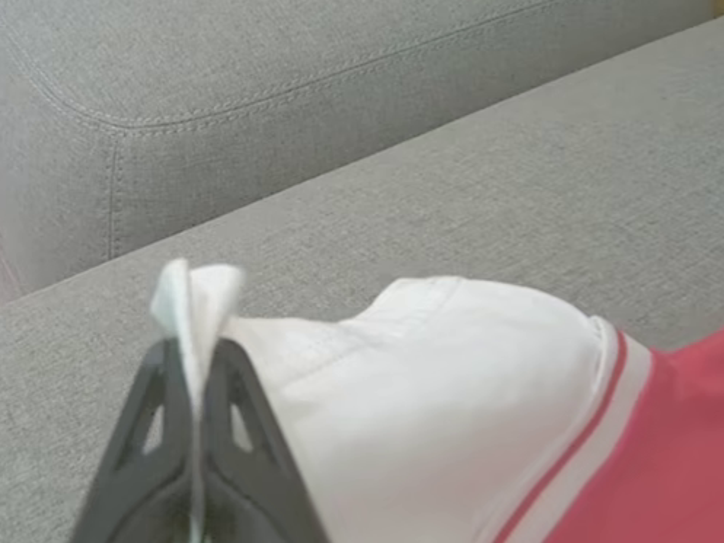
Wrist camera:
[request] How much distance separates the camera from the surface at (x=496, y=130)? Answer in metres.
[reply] 0.350
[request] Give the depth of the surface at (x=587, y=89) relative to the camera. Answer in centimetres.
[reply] 38.5
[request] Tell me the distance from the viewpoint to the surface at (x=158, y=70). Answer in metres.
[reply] 0.405
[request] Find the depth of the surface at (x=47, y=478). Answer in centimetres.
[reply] 19.0
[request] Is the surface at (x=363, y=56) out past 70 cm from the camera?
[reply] no
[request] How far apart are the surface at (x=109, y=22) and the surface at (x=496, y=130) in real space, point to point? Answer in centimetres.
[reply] 24.4
